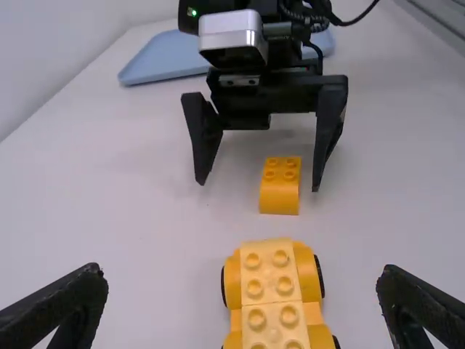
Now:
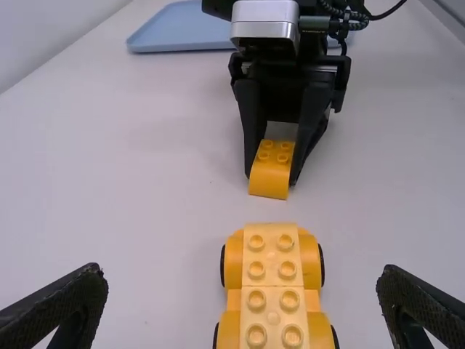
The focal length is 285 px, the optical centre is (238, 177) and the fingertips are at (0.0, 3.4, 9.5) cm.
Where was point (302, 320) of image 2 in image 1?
[303, 334]
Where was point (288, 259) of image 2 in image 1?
[285, 274]
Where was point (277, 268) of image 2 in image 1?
[275, 284]
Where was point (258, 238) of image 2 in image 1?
[254, 257]
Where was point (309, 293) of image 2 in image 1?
[311, 306]
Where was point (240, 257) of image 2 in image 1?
[238, 276]
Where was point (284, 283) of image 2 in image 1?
[282, 299]
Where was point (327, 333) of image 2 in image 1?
[329, 344]
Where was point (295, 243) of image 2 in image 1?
[290, 258]
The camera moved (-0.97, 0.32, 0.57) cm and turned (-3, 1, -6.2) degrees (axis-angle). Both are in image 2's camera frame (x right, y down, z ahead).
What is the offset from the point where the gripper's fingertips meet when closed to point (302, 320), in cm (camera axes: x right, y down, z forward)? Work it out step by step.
Same point in image 1: (303, 334)
Lens distortion: small
Without the rotation = (303, 334) rotated by (3, -1, 6.2) degrees = (280, 320)
Parallax in x = 280 − 302 = -22 px
Pixels from centre = 280 − 238 = 42 px
Depth = (focal length × move right − pixels from centre × move ahead) ÷ parallax = (285 × (-0.97) − 42 × 0.57) ÷ (-22) = (-276.45 − 23.94) ÷ (-22) = -300.39 ÷ (-22) = 13.7 cm
Right of the camera = (x − centre x) × depth ÷ focal length = (302 − 238) × 13.7 ÷ 285 = 3.1 cm
Down from the camera = (y − centre y) × depth ÷ focal length = (320 − 177) × 13.7 ÷ 285 = 6.9 cm
Offset = (right, down, depth) − fingertips = (3.1, 6.9, 13.7) − (0.0, 3.4, 9.5) = (3.1, 3.5, 4.2) cm
Between the fingers? no
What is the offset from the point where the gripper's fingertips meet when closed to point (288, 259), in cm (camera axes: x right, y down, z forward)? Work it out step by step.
Same point in image 1: (285, 274)
Lens distortion: small
Without the rotation = (285, 274) rotated by (3, -1, 6.2) degrees = (269, 262)
Parallax in x = 269 − 288 = -19 px
Pixels from centre = 269 − 238 = 31 px
Depth = (focal length × move right − pixels from centre × move ahead) ÷ parallax = (285 × (-0.97) − 31 × 0.57) ÷ (-19) = (-276.45 − 17.67) ÷ (-19) = -294.12 ÷ (-19) = 15.5 cm
Right of the camera = (x − centre x) × depth ÷ focal length = (288 − 238) × 15.5 ÷ 285 = 2.7 cm
Down from the camera = (y − centre y) × depth ÷ focal length = (259 − 177) × 15.5 ÷ 285 = 4.5 cm
Offset = (right, down, depth) − fingertips = (2.7, 4.5, 15.5) − (0.0, 3.4, 9.5) = (2.7, 1.1, 6.0) cm
Between the fingers? no
